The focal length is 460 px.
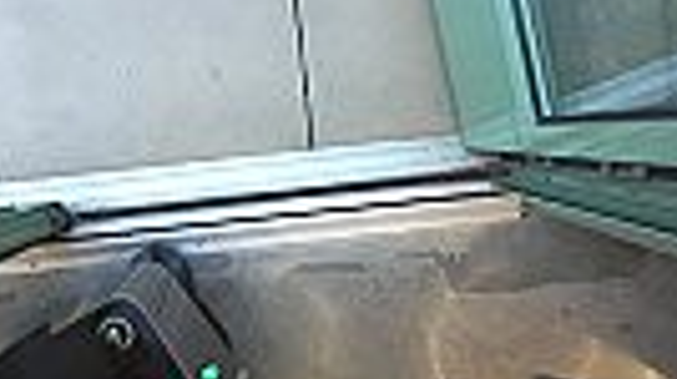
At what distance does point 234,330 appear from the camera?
3.655 feet

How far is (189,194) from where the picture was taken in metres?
1.028

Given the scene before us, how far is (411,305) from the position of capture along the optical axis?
1098 millimetres

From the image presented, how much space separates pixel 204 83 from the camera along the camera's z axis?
0.935m

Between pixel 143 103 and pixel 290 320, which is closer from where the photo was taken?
pixel 143 103

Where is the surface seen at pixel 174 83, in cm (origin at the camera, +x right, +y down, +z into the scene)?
(-33.9, -22.0, 93.1)

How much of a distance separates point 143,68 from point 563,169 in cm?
83.1

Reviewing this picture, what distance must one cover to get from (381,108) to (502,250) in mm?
449

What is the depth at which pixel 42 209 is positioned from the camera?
97.4cm

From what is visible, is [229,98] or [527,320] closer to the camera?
[229,98]

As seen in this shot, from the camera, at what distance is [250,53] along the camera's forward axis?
36.64 inches

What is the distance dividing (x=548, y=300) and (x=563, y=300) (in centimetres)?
3.6

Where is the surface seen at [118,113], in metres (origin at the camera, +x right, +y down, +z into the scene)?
(-0.464, -0.161, 0.950)

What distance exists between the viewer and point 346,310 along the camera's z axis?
3.623ft

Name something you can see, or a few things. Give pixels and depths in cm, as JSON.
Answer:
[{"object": "sunlit floor", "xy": [341, 310], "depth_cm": 110.3}, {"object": "threshold", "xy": [280, 184], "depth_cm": 103.3}]

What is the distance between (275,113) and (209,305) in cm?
49.8

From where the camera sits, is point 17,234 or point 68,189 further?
point 68,189

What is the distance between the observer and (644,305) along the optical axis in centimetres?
111.9
